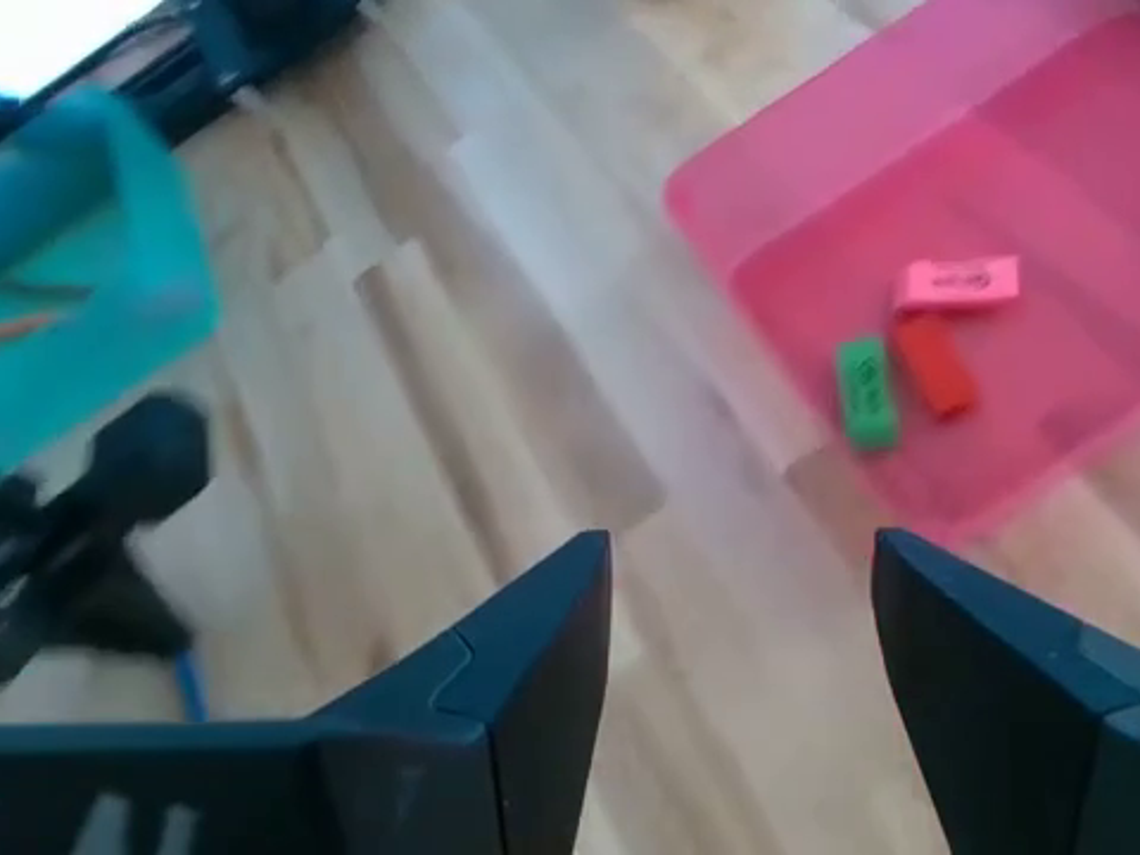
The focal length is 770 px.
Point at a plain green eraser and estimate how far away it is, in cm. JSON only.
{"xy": [868, 404], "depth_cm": 32.0}
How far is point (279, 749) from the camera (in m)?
0.035
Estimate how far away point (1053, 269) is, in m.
0.330
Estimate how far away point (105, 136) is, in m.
0.511
